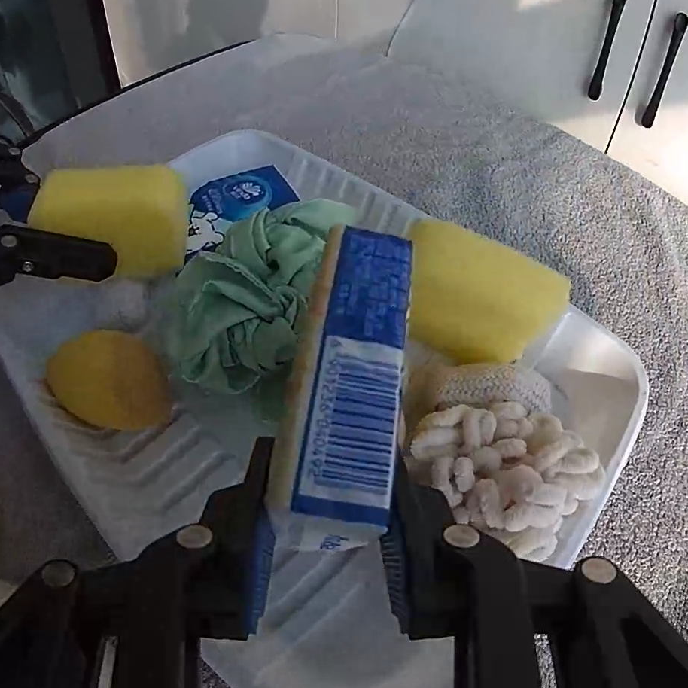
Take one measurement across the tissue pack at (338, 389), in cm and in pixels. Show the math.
True span: about 2.4 cm
Endpoints: (291, 383), (402, 398)
Apparent span = sqrt((402 - 291)^2 + (398 - 383)^2) = 112 px
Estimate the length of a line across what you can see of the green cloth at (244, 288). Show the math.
True span: about 8.3 cm
Endpoints: (202, 389), (280, 206)
Apparent span = sqrt((280 - 202)^2 + (389 - 206)^2) = 199 px
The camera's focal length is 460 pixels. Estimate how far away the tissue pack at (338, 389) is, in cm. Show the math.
Distance from the camera = focal length * true span / apparent span = 460 * 2.4 / 112 = 9.9 cm
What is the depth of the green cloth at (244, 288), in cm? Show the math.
Distance from the camera = focal length * true span / apparent span = 460 * 8.3 / 199 = 19.2 cm
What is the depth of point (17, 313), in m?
0.201
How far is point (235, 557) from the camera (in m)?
0.076
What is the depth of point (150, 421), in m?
0.171
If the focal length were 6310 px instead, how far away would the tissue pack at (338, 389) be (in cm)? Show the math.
Distance from the camera = focal length * true span / apparent span = 6310 * 2.4 / 112 = 135.2 cm
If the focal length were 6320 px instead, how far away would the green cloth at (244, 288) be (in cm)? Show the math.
Distance from the camera = focal length * true span / apparent span = 6320 * 8.3 / 199 = 263.6 cm
